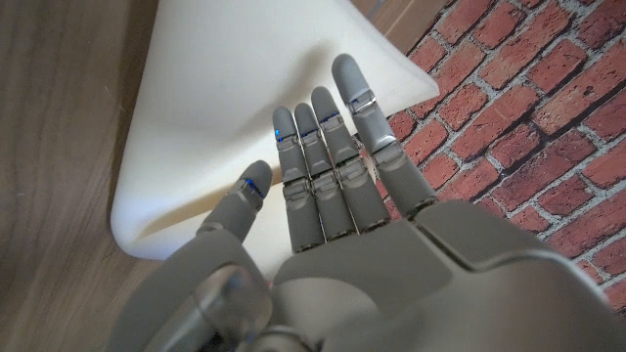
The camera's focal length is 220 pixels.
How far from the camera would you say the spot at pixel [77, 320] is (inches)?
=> 13.5 inches
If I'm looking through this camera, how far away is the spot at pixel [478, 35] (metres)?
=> 0.491 metres
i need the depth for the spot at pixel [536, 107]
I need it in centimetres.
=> 46.2 centimetres
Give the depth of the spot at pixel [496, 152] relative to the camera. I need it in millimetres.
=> 491 millimetres
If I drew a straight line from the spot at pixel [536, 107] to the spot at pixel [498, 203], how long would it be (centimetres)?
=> 20.1 centimetres
